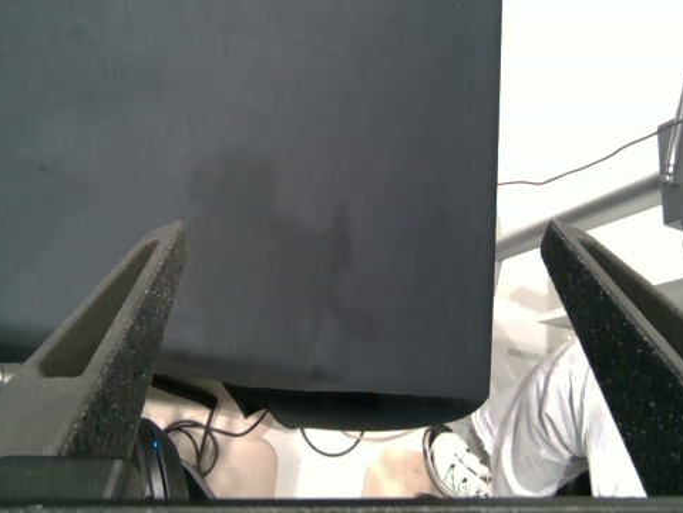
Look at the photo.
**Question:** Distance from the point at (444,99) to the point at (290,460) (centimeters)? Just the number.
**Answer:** 84.2

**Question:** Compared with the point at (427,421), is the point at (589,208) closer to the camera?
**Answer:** No.

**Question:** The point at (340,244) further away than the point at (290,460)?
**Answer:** No.

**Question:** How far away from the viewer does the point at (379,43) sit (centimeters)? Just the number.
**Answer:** 42.4

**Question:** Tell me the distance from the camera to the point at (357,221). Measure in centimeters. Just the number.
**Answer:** 37.7

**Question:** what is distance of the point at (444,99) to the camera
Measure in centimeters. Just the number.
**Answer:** 43.3

